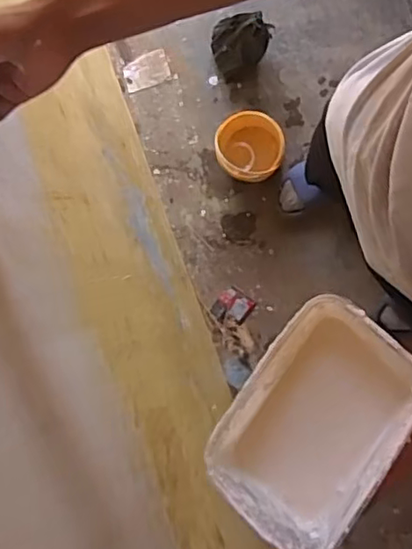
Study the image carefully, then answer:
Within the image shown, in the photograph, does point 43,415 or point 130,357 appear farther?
point 130,357

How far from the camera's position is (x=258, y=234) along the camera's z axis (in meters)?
1.482

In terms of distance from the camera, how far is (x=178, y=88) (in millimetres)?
1488

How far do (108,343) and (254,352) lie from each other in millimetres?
720

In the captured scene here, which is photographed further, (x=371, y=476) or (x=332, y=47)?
(x=332, y=47)

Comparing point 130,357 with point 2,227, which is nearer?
point 2,227

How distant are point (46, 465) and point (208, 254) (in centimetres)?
96.9

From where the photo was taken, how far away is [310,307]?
1.648 feet

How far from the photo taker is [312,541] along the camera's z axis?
0.493m

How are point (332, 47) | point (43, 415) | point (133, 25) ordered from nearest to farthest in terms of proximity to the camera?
point (133, 25), point (43, 415), point (332, 47)

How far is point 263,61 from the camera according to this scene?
1452 millimetres

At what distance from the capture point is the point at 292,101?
4.811 ft

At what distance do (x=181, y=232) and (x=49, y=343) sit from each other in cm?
86.3

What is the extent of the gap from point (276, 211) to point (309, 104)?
0.293 meters

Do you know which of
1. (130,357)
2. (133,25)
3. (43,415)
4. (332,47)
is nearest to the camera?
(133,25)

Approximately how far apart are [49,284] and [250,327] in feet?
2.793

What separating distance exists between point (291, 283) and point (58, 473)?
3.250ft

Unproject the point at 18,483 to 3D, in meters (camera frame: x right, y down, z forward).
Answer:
(-0.143, 0.155, 0.519)

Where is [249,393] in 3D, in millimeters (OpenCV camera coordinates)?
(37, 91, 508)

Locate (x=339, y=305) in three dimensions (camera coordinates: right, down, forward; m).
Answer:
(0.111, 0.022, 0.495)

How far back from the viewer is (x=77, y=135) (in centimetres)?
101.7

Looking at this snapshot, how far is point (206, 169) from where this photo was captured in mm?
1491

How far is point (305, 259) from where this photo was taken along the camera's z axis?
1.488 metres
